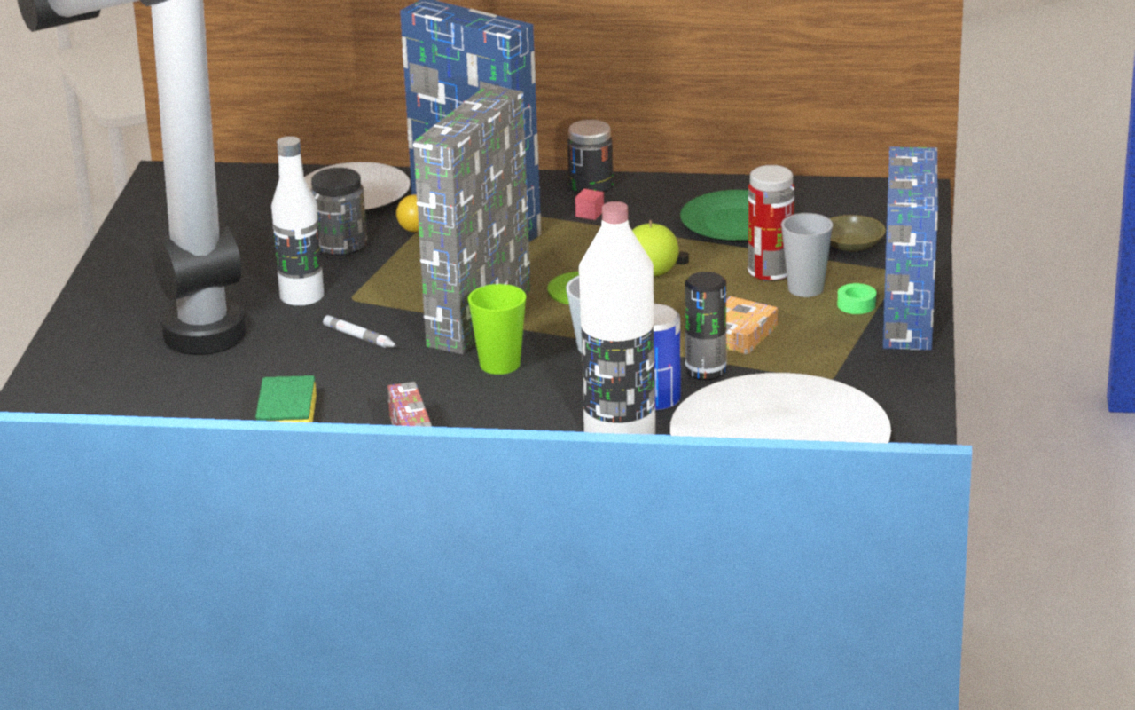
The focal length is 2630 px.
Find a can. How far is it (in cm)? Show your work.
Position in the image: (705, 325)
Edges: (705, 272), (705, 380)
Span in the image = 380 − 272 = 108 px
Actual span ≈ 14.2 cm
Depth = focal length × actual span ÷ span in the image = 2630 × 14.2 ÷ 108 = 345.8 cm
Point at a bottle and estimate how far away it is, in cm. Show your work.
Position in the image: (296, 230)
Edges: (288, 136), (302, 304)
Span in the image = √((302 − 288)² + (304 − 136)²) = 169 px
Actual span ≈ 23.9 cm
Depth = focal length × actual span ÷ span in the image = 2630 × 23.9 ÷ 169 = 371.9 cm
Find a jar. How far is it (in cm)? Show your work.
Position in the image: (340, 210)
Edges: (333, 168), (347, 254)
Span in the image = √((347 − 333)² + (254 − 168)²) = 87 px
Actual span ≈ 12.2 cm
Depth = focal length × actual span ÷ span in the image = 2630 × 12.2 ÷ 87 = 368.8 cm
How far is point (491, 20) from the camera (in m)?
3.609
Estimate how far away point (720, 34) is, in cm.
390.4
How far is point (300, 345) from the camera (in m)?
3.485
